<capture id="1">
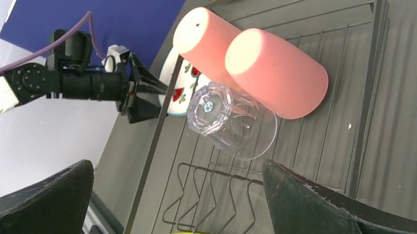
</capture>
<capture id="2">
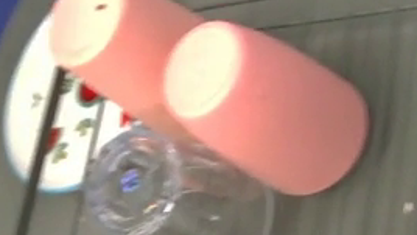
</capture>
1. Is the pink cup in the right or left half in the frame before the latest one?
right
